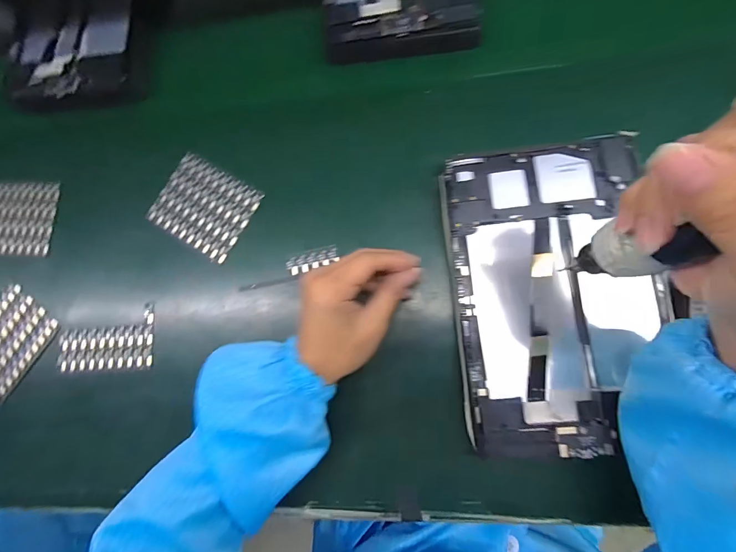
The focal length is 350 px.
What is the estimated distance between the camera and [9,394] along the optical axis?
0.35 metres

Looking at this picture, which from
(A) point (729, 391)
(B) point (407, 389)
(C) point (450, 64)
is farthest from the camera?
(C) point (450, 64)

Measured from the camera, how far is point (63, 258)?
358 millimetres

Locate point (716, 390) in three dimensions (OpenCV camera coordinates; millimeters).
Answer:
(167, 55, 165)

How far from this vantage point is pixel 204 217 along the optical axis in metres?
0.34

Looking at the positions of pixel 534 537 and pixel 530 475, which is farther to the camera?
pixel 534 537

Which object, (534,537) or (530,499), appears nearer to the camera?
(530,499)

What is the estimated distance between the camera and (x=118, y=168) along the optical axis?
1.193 ft

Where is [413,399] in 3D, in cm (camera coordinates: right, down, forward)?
(4.0, 11.0, 30.9)

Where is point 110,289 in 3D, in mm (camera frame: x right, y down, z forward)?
(-254, 13, 341)

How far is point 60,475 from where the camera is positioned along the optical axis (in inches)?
12.64

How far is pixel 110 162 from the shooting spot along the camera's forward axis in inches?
14.17

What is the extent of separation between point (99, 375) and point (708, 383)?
1.499 feet

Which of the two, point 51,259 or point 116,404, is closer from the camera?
point 116,404

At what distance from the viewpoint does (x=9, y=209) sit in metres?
0.41

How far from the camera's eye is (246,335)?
0.32 m

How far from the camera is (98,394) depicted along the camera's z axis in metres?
0.33

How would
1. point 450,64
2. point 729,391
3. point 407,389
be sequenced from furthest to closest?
1. point 450,64
2. point 407,389
3. point 729,391

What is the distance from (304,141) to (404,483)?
35.0cm

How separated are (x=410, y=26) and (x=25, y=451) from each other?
549 mm

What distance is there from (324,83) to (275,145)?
0.309 ft

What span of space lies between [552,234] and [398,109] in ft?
0.66
